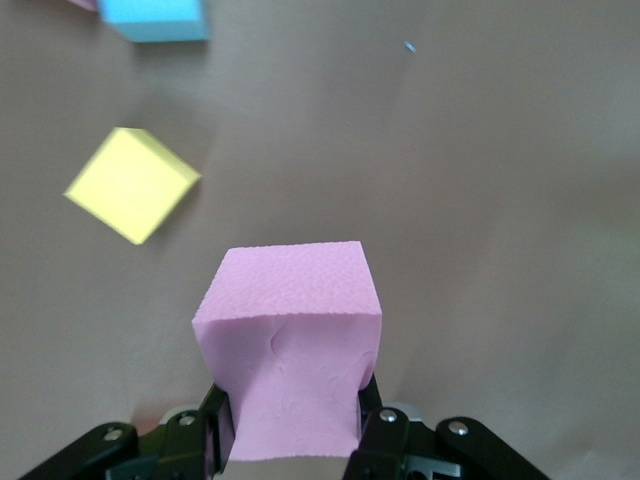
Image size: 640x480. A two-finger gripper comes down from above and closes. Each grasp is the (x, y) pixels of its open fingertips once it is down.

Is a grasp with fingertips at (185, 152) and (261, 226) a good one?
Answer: No

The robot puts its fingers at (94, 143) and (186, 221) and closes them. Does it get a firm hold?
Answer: Yes

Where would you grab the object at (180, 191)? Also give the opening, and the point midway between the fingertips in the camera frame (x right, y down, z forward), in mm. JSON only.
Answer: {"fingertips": [[95, 147], [186, 216]], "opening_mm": 84, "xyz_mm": [-143, -47, 307]}

